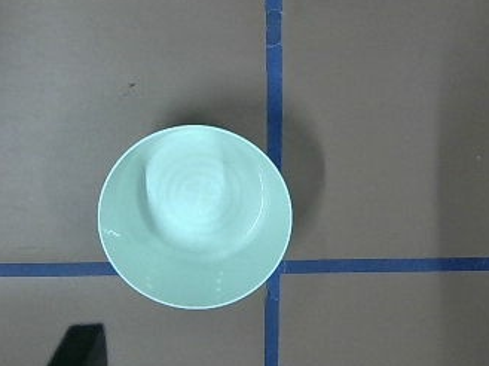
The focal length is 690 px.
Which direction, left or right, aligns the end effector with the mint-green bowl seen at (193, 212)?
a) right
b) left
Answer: b) left
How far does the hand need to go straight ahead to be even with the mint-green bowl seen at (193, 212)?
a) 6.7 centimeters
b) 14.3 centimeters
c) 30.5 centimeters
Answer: c) 30.5 centimeters
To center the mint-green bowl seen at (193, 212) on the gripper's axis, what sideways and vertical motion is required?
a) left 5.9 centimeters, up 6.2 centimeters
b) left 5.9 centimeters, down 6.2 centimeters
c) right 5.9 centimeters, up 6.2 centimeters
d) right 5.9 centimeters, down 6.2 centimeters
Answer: b) left 5.9 centimeters, down 6.2 centimeters
